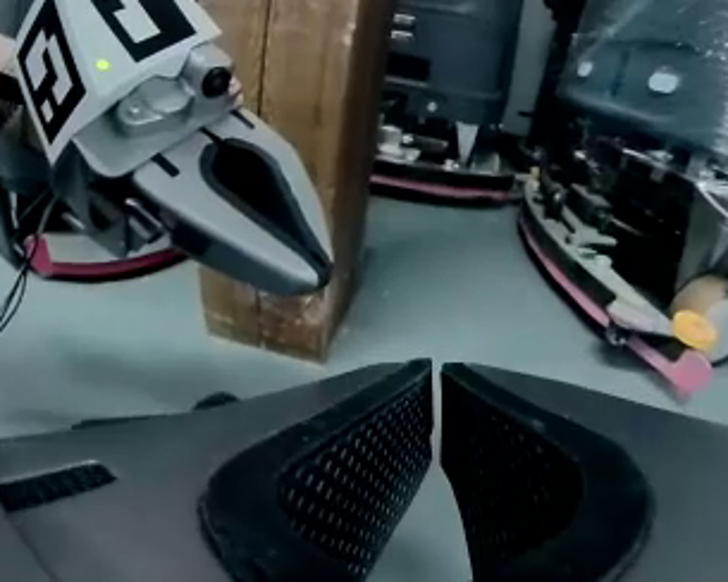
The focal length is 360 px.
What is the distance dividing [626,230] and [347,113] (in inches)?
21.72

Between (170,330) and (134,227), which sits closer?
(134,227)

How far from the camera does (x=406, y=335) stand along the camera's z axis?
1.620 feet

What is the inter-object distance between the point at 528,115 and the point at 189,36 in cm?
138.7

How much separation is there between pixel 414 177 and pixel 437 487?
0.669 m

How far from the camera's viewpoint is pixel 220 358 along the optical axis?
0.431 m

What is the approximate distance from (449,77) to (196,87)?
744 mm

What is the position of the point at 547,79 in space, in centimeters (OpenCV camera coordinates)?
(75.1, -85.1, 118.0)

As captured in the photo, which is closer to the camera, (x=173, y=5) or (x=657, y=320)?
(x=173, y=5)

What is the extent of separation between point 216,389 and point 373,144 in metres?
0.332

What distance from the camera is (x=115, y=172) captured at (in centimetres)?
14.1

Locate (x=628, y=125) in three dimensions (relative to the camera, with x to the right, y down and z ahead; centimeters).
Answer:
(42.7, -25.0, 43.9)

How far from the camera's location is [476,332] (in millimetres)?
507

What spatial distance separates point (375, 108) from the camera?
37.7 cm

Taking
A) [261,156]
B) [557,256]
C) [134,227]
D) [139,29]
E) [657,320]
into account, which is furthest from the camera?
[557,256]

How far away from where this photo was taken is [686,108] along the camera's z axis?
0.325 meters

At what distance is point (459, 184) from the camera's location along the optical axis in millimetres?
827

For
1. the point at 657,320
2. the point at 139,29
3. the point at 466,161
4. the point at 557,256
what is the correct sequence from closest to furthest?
the point at 139,29, the point at 657,320, the point at 557,256, the point at 466,161

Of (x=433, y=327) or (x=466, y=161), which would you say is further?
(x=466, y=161)

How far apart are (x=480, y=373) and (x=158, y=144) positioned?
17.0cm

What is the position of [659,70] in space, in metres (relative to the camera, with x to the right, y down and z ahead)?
(0.436, -0.306, 0.350)

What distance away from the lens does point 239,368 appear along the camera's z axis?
42.4 centimetres

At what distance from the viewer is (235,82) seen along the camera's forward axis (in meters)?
0.187
